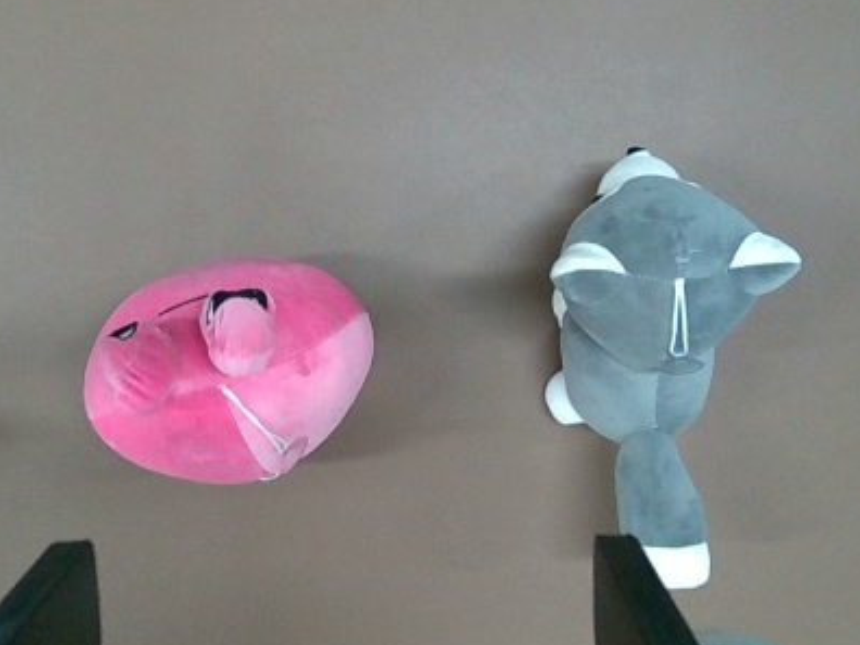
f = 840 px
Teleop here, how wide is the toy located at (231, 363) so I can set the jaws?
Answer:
176 mm
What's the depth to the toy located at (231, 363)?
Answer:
453 mm
